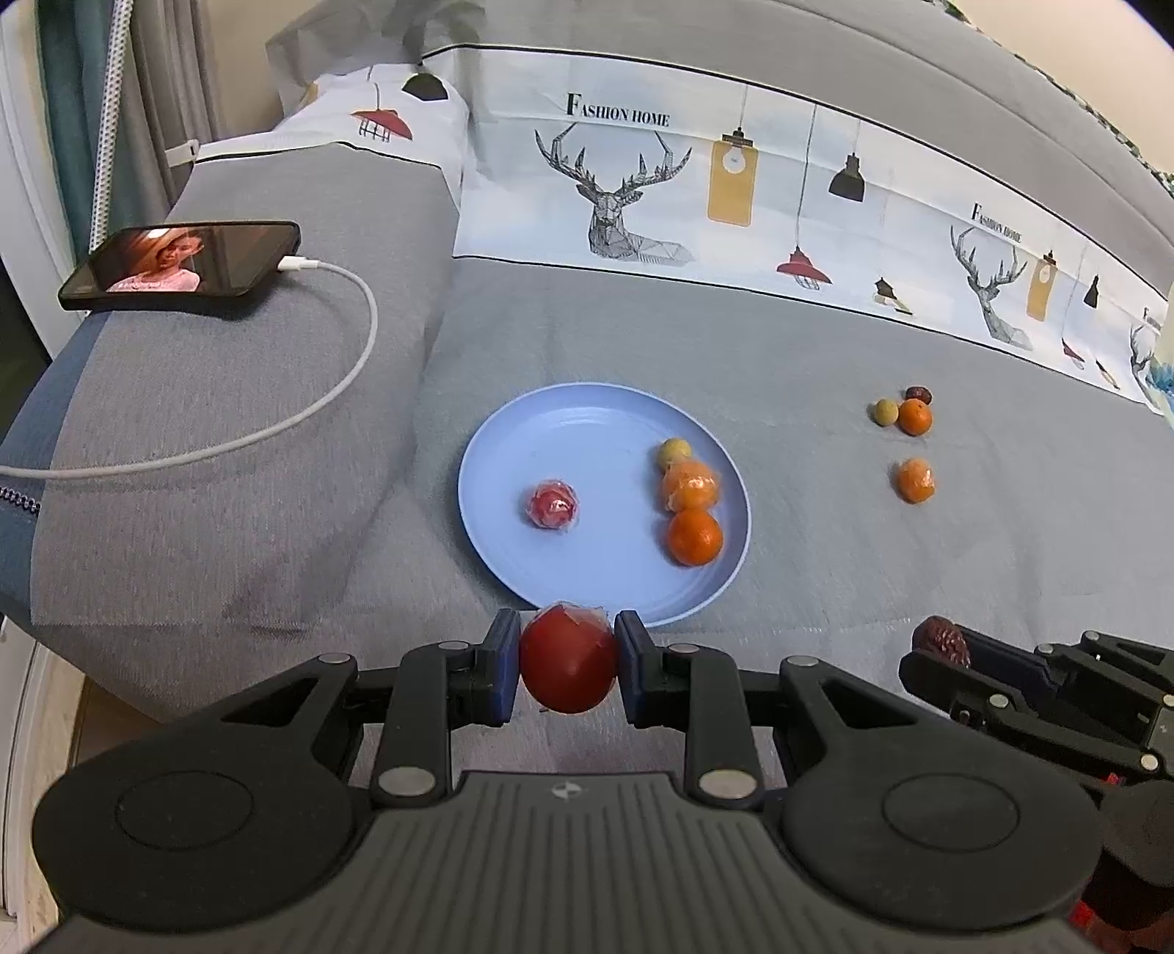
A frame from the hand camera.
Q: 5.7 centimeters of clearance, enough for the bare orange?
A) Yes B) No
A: A
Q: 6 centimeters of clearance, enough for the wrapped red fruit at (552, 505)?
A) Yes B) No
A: A
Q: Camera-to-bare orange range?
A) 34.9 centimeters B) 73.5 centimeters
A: A
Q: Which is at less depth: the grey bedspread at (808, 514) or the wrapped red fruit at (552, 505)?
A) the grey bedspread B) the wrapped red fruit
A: B
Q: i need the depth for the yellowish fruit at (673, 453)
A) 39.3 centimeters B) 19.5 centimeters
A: A
